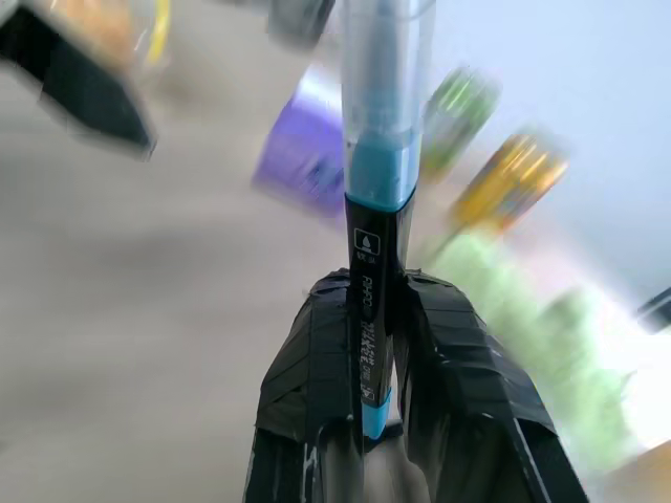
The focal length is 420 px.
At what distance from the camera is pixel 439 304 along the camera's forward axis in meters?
0.077

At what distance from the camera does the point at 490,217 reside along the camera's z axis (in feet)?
1.305

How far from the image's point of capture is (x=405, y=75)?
6.1cm

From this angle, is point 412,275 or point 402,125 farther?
point 412,275

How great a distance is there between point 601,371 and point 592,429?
0.139 feet

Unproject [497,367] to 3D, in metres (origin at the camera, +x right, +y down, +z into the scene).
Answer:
(0.025, 0.017, 0.062)

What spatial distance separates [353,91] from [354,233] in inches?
0.98

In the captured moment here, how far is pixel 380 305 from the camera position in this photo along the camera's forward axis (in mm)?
84

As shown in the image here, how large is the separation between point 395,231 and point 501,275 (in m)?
0.300

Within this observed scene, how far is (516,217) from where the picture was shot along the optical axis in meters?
0.391

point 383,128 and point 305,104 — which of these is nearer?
point 383,128

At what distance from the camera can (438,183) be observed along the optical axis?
502 millimetres

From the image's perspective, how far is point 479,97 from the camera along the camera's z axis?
16.56 inches

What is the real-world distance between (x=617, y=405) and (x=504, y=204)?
18.5cm

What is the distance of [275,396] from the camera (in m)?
0.060

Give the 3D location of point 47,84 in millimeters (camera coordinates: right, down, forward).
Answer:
(-112, -66, 161)

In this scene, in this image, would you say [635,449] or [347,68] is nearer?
[347,68]

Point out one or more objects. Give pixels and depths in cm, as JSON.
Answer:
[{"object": "black pen", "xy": [375, 209], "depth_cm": 7.2}]
